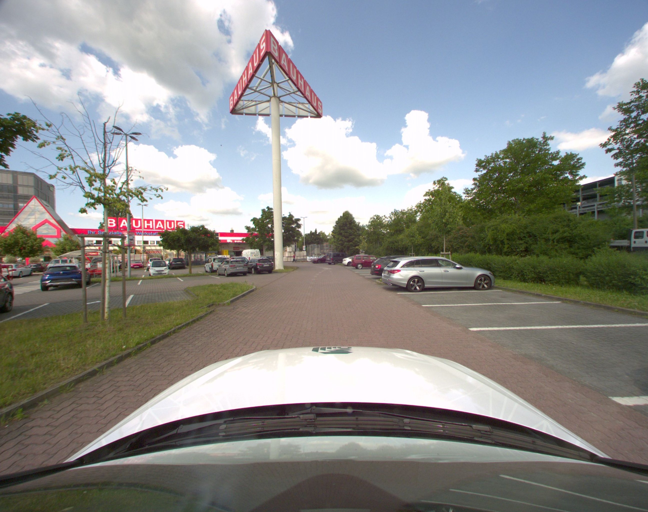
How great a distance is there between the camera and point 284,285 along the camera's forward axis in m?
12.8

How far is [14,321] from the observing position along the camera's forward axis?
6131 millimetres

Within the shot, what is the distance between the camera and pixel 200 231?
74.7ft

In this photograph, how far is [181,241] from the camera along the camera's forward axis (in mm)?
21422

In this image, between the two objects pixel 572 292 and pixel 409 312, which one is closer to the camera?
pixel 409 312

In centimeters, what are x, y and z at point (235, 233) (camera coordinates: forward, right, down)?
(7891, -3032, -678)

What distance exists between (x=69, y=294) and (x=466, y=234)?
90.5ft

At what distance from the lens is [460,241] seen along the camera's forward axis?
22.3 m

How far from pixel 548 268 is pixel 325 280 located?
1075 centimetres

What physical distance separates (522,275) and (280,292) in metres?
10.9

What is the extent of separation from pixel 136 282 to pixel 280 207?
14078 mm

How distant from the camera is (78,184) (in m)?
5.15

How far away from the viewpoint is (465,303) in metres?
7.44

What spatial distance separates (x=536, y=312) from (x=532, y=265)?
5799mm

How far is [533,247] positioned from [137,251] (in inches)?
3046

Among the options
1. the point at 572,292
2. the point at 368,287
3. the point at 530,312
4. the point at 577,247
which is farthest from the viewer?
the point at 577,247

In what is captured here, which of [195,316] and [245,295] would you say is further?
[245,295]

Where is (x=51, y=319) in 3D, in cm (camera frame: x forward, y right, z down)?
(602, -688, 160)

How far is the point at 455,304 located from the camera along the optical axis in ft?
24.5

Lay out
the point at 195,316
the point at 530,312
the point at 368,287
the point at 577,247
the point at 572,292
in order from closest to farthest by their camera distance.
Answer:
the point at 195,316, the point at 530,312, the point at 572,292, the point at 368,287, the point at 577,247

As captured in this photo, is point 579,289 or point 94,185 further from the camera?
point 579,289

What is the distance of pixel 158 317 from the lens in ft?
18.7

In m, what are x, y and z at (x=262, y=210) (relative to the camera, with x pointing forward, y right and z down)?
(29.18, -7.94, -5.26)
